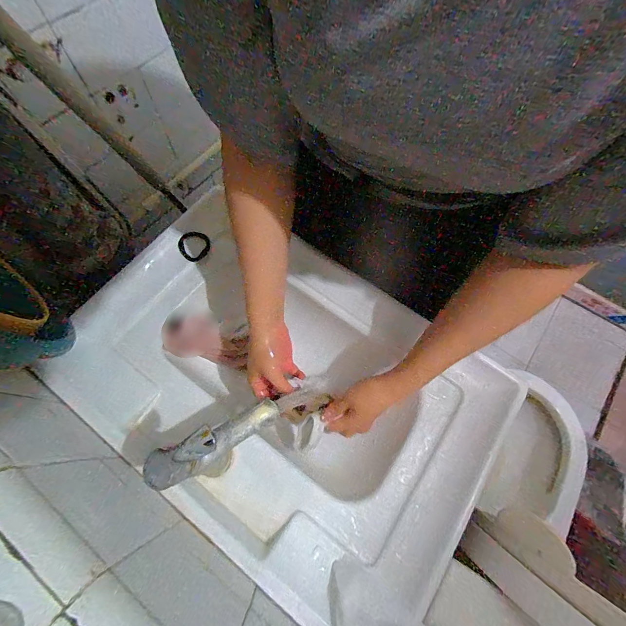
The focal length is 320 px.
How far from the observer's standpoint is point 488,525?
48.5cm

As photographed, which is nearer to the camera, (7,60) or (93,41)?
(7,60)

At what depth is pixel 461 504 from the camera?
40.1cm

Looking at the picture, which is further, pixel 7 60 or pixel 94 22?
pixel 94 22

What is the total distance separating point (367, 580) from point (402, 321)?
12.98 inches

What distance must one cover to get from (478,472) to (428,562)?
122mm

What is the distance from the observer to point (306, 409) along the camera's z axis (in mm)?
447

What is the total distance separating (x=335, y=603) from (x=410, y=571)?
93 millimetres

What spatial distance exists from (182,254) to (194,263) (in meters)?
0.02

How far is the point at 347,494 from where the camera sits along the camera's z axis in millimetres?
435

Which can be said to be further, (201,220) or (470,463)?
(201,220)

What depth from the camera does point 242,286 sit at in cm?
56.2

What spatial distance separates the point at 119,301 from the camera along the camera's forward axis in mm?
496

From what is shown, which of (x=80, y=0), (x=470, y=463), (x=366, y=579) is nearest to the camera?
(x=366, y=579)

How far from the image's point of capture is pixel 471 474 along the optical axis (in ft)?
1.36

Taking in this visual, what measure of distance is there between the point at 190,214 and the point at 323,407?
0.39 metres

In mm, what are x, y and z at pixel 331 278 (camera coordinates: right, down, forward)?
(30, -56, 520)

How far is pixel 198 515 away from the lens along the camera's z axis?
38.3 cm

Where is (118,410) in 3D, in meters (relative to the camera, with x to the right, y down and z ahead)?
(-0.266, 0.133, 0.441)

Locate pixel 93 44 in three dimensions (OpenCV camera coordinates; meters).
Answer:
(-0.379, -0.464, 0.558)

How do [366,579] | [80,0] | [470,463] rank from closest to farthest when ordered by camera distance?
1. [366,579]
2. [470,463]
3. [80,0]

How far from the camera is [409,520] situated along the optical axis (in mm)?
406

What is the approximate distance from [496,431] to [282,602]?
32.9cm
